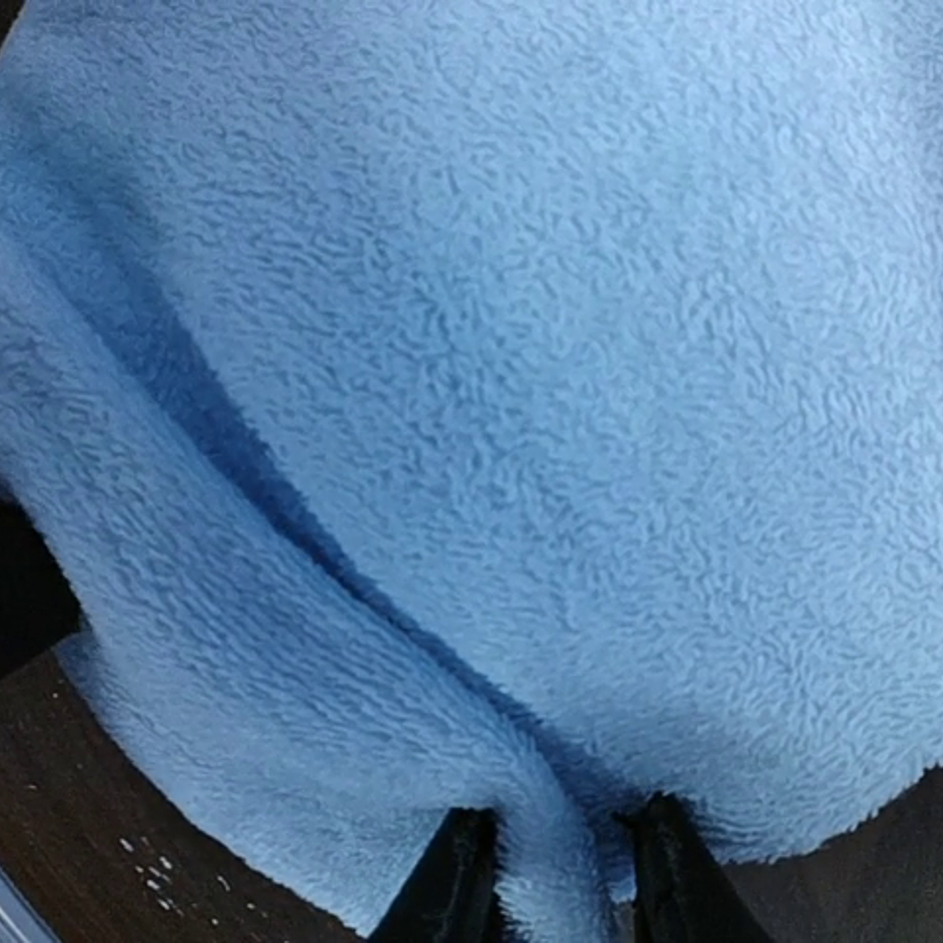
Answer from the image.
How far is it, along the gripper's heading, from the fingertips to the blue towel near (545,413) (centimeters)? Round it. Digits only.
1
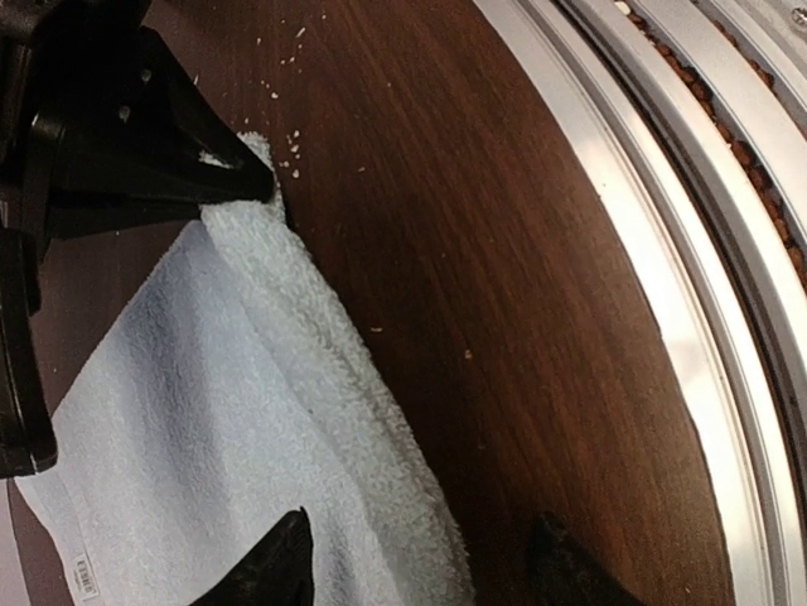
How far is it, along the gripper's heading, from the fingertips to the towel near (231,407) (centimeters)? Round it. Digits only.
7
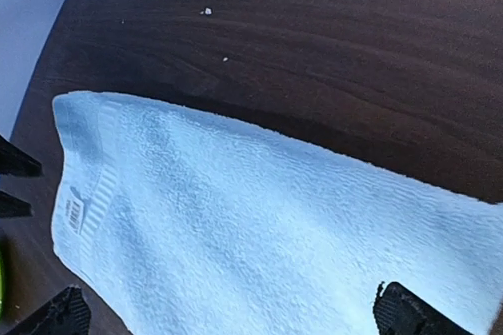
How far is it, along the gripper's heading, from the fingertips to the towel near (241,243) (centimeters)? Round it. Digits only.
7
